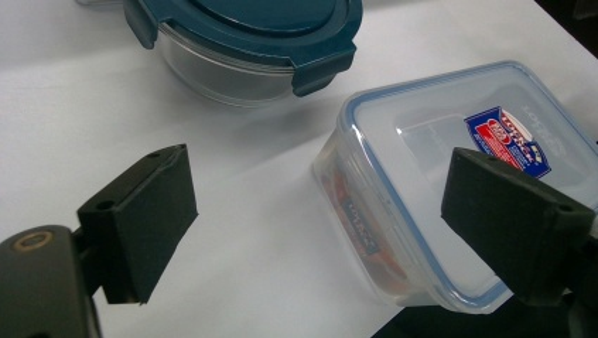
[INFO] foreground pick, the point at (x=142, y=200) vs the point at (x=378, y=135): the point at (x=142, y=200)
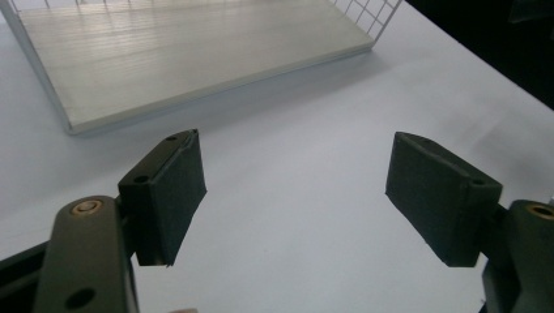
[INFO] foreground pick, the point at (x=141, y=82) vs the point at (x=511, y=221): the point at (x=511, y=221)
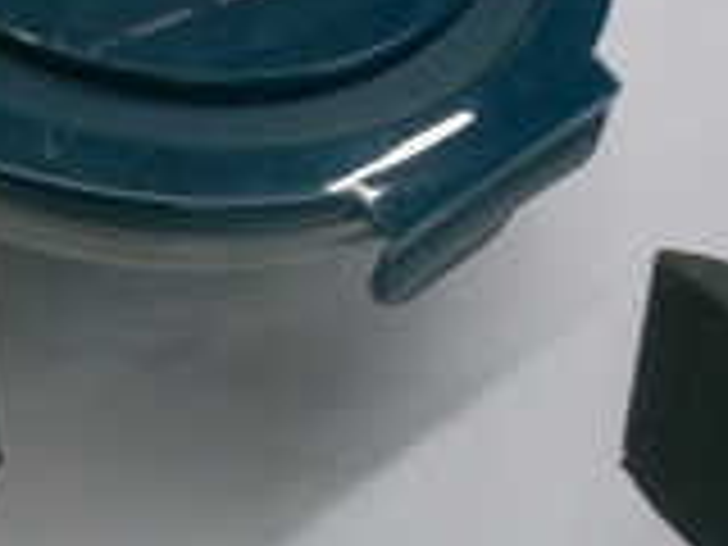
[INFO] foreground pick, the point at (x=97, y=188) vs the point at (x=721, y=179): the point at (x=97, y=188)
